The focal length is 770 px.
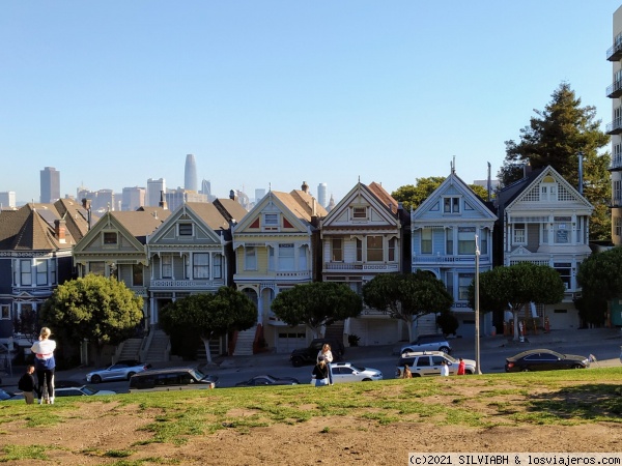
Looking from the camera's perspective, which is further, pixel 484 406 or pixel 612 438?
pixel 484 406

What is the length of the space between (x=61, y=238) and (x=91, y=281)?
875 centimetres

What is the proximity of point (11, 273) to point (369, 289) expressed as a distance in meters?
25.4

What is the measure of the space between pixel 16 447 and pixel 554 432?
11.7m

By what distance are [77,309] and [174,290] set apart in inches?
306

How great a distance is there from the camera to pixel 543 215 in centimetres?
5075

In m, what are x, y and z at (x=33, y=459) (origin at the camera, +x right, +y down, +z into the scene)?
(-5.83, 4.77, 16.30)

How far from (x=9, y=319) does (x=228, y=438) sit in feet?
138

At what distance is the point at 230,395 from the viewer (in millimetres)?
24250

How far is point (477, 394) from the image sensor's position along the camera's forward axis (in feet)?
70.4

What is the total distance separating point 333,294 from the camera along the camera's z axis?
4759 cm

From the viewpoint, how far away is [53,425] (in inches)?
774

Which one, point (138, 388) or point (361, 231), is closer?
point (138, 388)

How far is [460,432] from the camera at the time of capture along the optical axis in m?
16.7

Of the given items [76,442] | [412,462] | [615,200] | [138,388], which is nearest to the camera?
[412,462]

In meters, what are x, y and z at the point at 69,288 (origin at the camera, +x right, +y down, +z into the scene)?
(-15.18, 3.49, 48.78)

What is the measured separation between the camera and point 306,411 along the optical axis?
19.7m

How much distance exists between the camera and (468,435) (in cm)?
1638

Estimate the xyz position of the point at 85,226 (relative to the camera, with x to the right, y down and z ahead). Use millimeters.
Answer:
(-18721, -559, 64312)

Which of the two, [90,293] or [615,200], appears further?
[615,200]

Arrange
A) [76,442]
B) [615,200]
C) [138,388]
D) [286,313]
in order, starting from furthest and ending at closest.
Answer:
[615,200], [286,313], [138,388], [76,442]

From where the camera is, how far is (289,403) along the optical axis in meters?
21.2

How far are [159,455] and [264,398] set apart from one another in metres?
6.72
